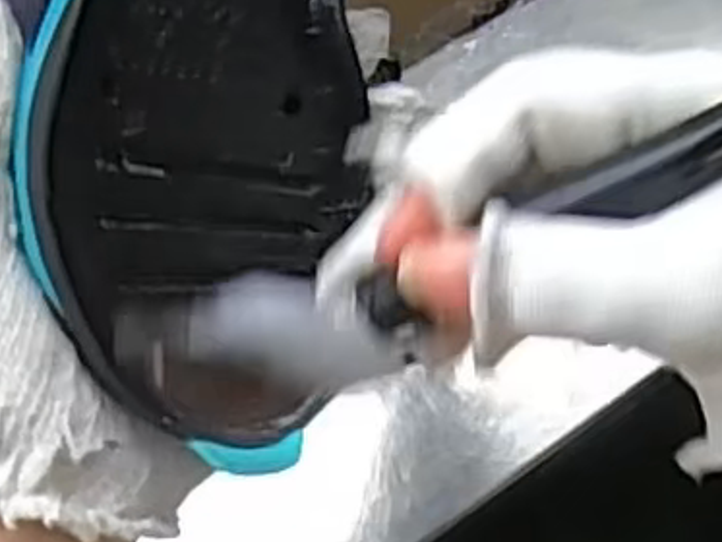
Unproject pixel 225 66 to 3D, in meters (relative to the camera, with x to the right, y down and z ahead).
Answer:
(-0.033, -0.052, 0.318)

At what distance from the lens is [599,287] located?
23.2 centimetres

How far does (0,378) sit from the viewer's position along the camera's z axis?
0.981 ft

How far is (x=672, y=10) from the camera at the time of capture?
671 mm

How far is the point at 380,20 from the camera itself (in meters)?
0.34

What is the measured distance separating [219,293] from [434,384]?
0.37 meters

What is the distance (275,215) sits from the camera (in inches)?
12.89

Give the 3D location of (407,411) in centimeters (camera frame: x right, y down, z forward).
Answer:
(2.6, 7.2, 62.9)

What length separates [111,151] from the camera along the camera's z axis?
12.19 inches

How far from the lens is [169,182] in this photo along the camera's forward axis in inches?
12.45

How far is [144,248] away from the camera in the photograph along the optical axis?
1.031 ft

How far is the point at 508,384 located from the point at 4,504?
35.1 centimetres

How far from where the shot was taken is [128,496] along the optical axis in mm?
317

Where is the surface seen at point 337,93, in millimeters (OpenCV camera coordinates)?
(-5, -46, 322)

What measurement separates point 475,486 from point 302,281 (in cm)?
36.1
